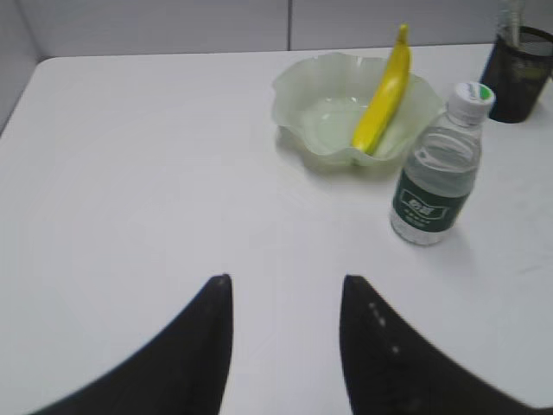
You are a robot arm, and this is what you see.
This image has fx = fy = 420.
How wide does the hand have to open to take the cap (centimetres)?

3.1 cm

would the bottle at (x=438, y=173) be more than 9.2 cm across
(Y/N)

N

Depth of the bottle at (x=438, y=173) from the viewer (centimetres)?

37.1 cm

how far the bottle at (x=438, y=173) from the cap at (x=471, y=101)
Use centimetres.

6.9 cm

